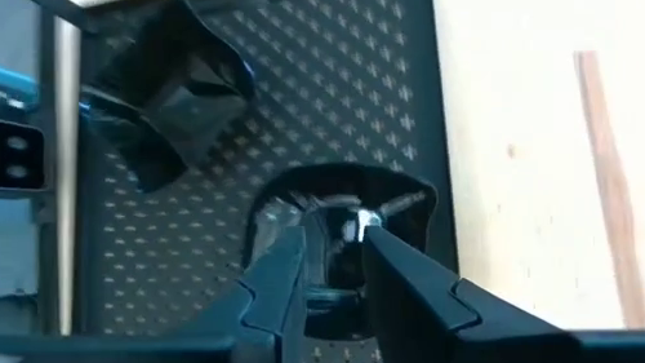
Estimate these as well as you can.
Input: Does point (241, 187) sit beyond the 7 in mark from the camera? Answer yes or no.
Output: Yes.
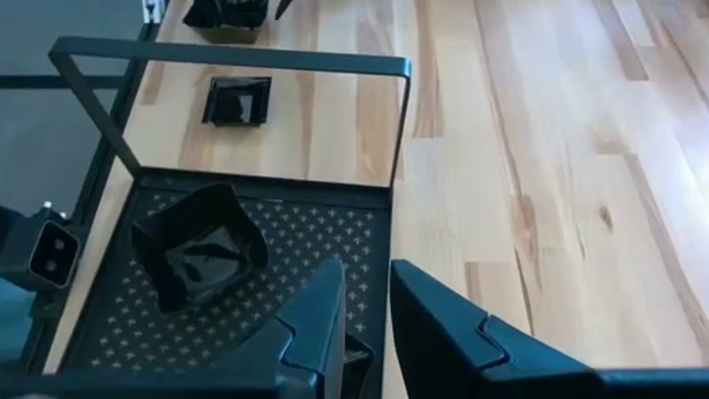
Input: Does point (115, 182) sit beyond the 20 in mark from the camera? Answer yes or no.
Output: No.
